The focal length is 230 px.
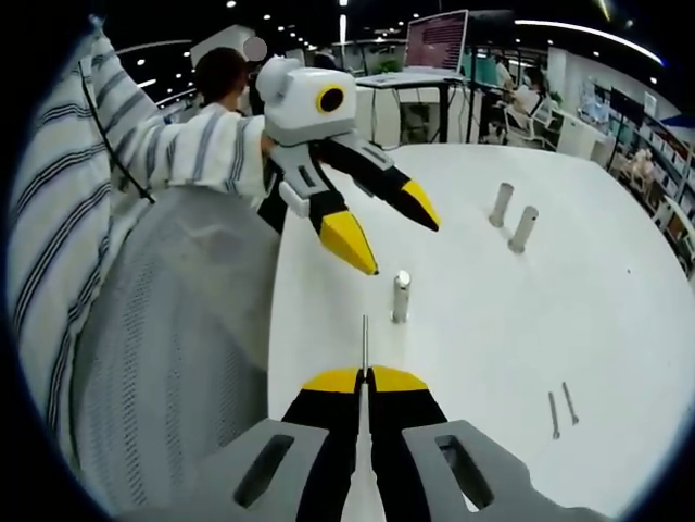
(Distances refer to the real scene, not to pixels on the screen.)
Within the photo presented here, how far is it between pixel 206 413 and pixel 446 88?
3.255ft

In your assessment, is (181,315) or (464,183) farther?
(464,183)

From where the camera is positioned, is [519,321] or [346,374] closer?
[346,374]

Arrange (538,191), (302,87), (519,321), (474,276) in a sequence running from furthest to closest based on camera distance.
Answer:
(538,191) > (474,276) > (519,321) > (302,87)

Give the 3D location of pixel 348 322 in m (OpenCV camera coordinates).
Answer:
(-0.010, 0.055, 0.222)

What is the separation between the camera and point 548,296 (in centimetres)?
20.4

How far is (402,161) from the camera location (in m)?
0.442

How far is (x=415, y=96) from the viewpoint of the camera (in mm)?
1515

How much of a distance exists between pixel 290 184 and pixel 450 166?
37.7 centimetres

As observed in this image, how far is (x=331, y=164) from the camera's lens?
209 mm

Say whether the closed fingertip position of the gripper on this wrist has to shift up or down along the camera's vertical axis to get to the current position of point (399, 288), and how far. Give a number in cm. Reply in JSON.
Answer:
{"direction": "up", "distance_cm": 4.4}

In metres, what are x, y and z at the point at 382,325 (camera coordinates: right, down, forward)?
(0.023, 0.057, 0.215)

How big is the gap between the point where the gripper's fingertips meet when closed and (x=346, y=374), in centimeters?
3.3

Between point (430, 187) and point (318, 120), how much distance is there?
260 millimetres

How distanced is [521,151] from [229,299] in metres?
0.758

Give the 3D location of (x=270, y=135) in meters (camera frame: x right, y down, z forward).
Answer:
(-0.078, -0.117, 0.172)

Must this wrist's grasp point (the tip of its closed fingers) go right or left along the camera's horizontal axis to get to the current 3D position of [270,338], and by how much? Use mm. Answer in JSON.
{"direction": "left", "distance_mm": 94}

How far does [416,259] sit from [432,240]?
0.040 meters

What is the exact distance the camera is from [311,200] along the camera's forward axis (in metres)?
0.152

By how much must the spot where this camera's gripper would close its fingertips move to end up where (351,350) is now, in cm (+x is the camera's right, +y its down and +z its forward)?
(-1.1, 1.6, 7.7)

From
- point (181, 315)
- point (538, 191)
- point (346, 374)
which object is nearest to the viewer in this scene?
point (346, 374)

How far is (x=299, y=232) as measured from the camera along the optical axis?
0.322m

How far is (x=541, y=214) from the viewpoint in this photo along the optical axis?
0.976 feet

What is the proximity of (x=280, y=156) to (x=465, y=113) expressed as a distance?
6.772 ft

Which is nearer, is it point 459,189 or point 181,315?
point 181,315

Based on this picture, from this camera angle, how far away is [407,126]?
2.097 meters

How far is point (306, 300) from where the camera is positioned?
9.59 inches
